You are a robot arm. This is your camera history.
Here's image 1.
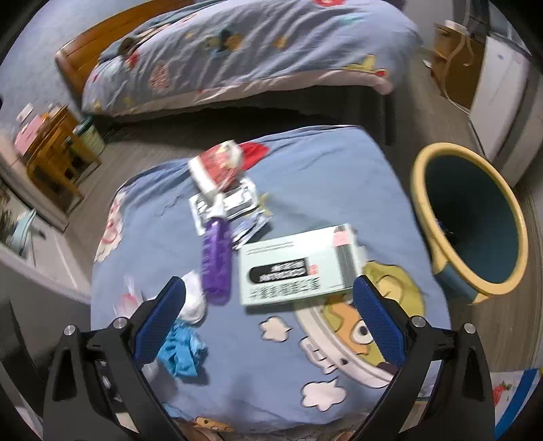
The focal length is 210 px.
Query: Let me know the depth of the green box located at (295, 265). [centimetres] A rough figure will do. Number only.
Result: 21
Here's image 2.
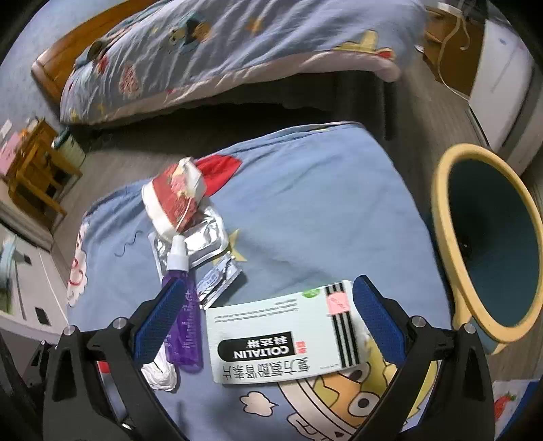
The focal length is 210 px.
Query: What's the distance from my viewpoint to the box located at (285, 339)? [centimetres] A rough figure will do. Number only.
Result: 14
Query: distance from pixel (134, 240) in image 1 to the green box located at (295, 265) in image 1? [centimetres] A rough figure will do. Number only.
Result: 26
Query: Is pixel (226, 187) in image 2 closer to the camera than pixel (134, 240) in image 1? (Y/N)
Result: Y
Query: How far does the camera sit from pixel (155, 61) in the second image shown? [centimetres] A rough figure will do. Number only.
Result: 40
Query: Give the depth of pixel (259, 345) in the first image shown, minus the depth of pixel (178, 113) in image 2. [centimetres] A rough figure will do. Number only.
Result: -62
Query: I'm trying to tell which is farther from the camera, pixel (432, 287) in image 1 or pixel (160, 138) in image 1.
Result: pixel (160, 138) in image 1
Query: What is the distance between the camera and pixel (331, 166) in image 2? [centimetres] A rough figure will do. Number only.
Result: 23
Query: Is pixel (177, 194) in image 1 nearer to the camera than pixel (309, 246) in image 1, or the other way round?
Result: pixel (309, 246) in image 1
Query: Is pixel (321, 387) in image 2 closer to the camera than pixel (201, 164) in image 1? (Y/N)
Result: Y
